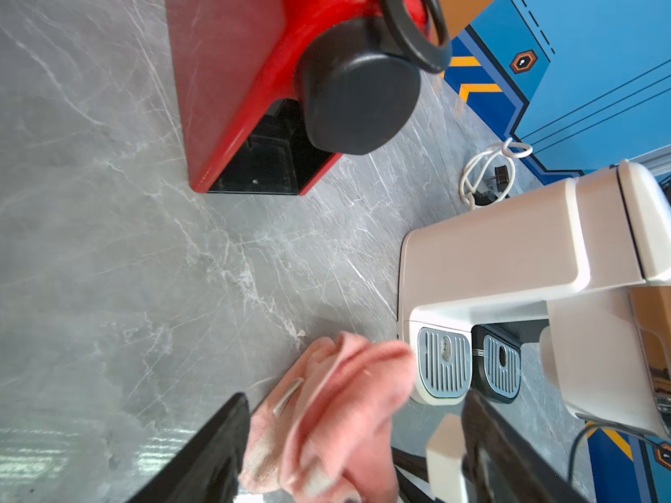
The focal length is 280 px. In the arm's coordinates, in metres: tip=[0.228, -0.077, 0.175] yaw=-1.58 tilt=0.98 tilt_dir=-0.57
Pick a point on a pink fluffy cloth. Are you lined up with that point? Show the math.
Pink fluffy cloth: pixel (321, 425)
Where the gripper would land, going straight down: (226, 371)
Gap right in the picture ≈ 0.049 m
Gap up in the picture ≈ -0.031 m
Picture right, in the arm's axes = (cos(yaw), sin(yaw)) = (cos(-1.58), sin(-1.58)) = (-0.009, -1.000)
Picture up, in the arm's axes = (-sin(yaw), cos(yaw)) = (1.000, -0.009)
Move = gap right × picture right + gap up × picture up = 0.049 × (-0.009, -1.000) + (-0.031) × (1.000, -0.009) = (-0.031, -0.049) m
New position = tip + move = (0.228, -0.077) + (-0.031, -0.049) = (0.197, -0.126) m
Distance to move = √((-0.031)² + (-0.049)²) = 0.058 m
Lined up (within 0.02 m)? 0.058 ≥ 0.02, so no
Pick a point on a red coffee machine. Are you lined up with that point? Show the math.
Red coffee machine: pixel (298, 76)
Where the gripper would land, going straight down: (226, 371)
Gap right in the picture ≈ -0.024 m, ignoring height (the point only appears right of the landing spot because of the viewpoint)
Gap up in the picture ≈ 0.128 m
Picture right, in the arm's axes = (cos(yaw), sin(yaw)) = (cos(-1.58), sin(-1.58)) = (-0.009, -1.000)
Picture up, in the arm's axes = (-sin(yaw), cos(yaw)) = (1.000, -0.009)
Move = gap right × picture right + gap up × picture up = -0.024 × (-0.009, -1.000) + 0.128 × (1.000, -0.009) = (0.128, 0.023) m
New position = tip + move = (0.228, -0.077) + (0.128, 0.023) = (0.356, -0.054) m
Distance to move = √(0.128² + 0.023²) = 0.130 m
Lined up (within 0.02 m)? 0.130 ≥ 0.02, so no
